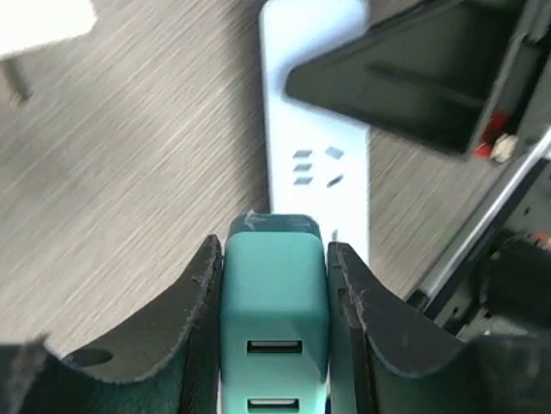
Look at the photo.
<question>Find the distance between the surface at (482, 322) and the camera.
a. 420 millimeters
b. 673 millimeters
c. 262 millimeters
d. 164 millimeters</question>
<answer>a.</answer>
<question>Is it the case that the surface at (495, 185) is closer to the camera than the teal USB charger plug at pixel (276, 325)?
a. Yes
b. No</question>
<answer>b.</answer>
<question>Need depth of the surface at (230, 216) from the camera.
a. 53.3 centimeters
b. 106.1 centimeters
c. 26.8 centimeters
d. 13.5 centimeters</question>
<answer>c.</answer>
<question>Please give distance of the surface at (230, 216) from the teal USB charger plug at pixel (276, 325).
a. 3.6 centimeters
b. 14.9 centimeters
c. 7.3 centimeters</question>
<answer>b.</answer>
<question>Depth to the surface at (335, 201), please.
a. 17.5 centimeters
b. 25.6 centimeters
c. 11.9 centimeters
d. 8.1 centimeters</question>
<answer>b.</answer>
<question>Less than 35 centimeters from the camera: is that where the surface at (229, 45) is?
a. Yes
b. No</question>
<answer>a.</answer>
